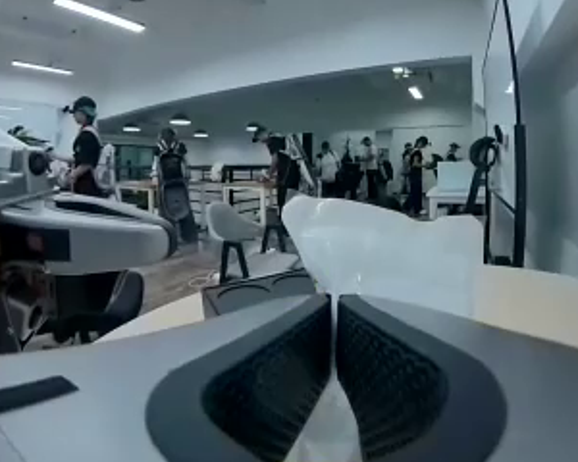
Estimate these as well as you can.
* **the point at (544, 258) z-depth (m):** 1.33
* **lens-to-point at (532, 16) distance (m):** 0.68
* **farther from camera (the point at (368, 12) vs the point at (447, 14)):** point at (368, 12)
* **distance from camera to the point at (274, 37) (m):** 3.27
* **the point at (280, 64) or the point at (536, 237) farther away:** point at (280, 64)
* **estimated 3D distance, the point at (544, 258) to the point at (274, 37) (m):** 3.76
